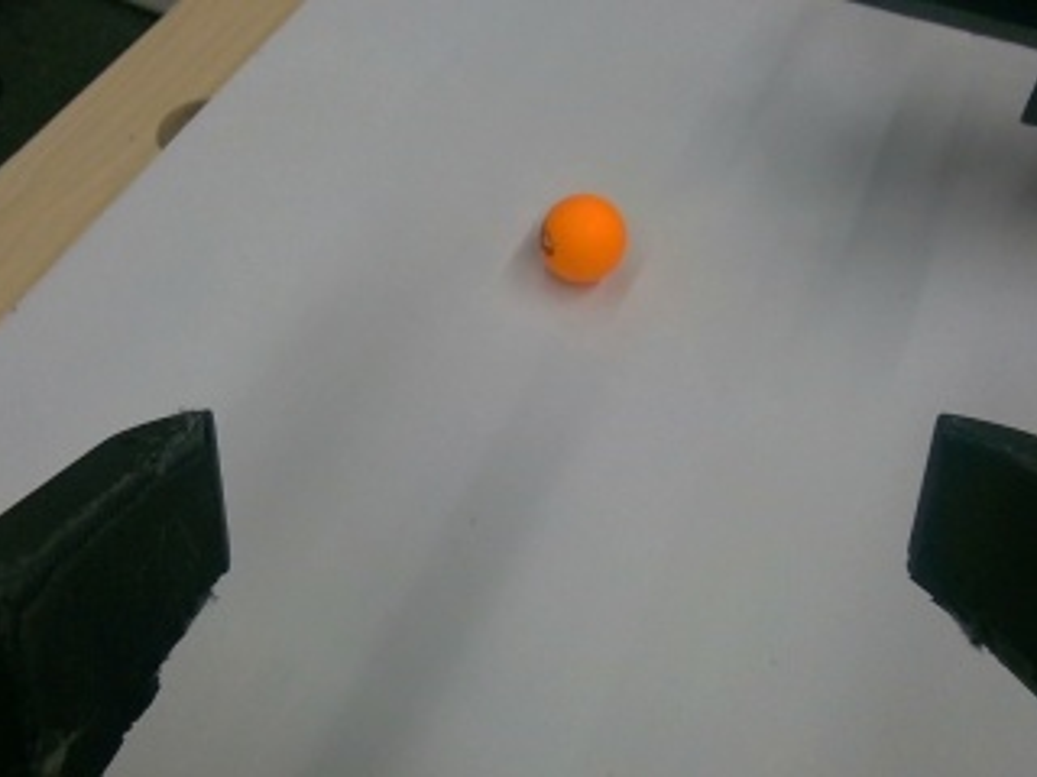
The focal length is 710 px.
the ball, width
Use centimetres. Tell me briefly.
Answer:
The real-world width of the ball is close to 3.8cm.
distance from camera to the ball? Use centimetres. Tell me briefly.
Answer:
The distance from the camera to the ball is 31.2cm.
